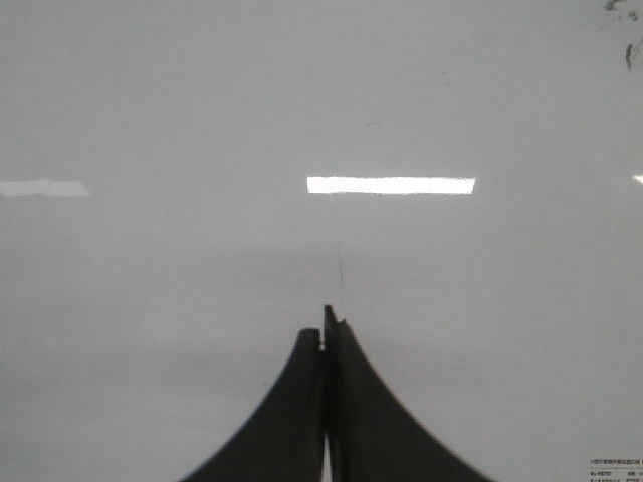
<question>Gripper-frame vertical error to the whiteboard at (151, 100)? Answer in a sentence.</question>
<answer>The up/down move of the end effector in its own frame that lines it up with the whiteboard at (151, 100) is 1.4in up.</answer>
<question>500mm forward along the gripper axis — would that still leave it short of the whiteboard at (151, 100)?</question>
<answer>nope</answer>
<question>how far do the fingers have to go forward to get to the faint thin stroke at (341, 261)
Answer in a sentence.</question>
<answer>The remaining forward travel before the fingers are even with the faint thin stroke at (341, 261) is 7.5in.</answer>
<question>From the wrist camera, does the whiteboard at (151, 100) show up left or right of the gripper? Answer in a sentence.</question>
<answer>Horizontally, the whiteboard at (151, 100) is offset from the gripper to the left.</answer>
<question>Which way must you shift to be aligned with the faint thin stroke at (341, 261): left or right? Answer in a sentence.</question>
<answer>The lateral correction needed for the faint thin stroke at (341, 261) is to the right.</answer>
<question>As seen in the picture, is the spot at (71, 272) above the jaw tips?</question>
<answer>Yep.</answer>
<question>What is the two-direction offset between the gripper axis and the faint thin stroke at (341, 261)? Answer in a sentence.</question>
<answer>The alignment correction needed for the faint thin stroke at (341, 261) in the gripper's own frame is 0.4in to the right and 2.3in down.</answer>
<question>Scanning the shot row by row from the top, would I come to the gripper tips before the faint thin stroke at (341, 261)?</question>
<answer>Nope.</answer>
